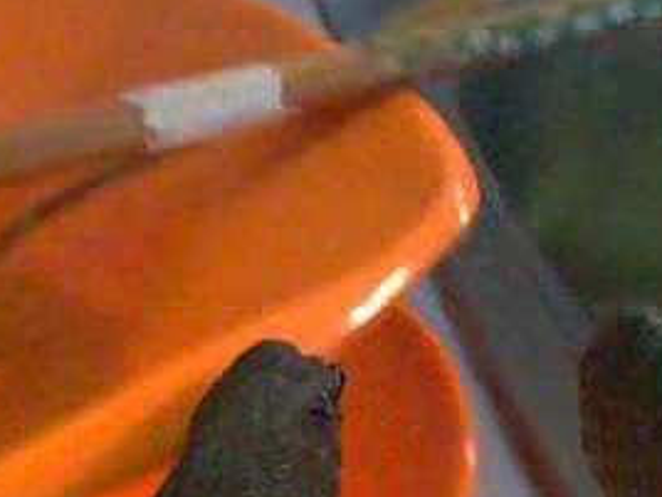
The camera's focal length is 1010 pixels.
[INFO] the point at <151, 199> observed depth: 19 cm.
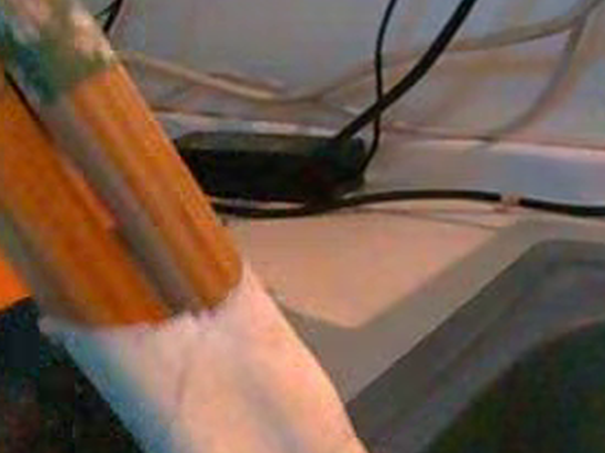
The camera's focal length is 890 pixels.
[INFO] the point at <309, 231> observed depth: 50 cm.
